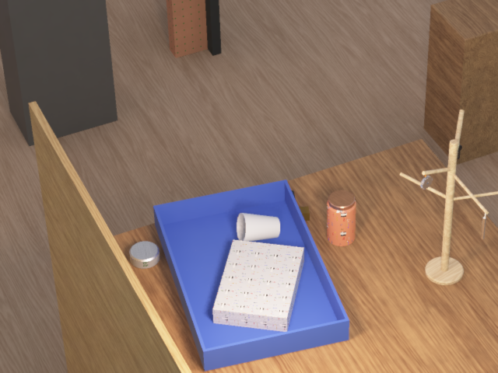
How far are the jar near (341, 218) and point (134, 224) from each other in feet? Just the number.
4.8

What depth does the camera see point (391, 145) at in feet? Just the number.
20.2

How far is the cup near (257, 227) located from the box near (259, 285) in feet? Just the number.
0.7

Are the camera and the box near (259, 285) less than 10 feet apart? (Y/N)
N

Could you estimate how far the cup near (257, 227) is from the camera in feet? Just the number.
15.0

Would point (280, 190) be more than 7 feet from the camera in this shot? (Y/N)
Y

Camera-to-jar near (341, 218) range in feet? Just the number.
14.9

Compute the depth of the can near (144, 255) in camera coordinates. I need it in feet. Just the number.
15.0

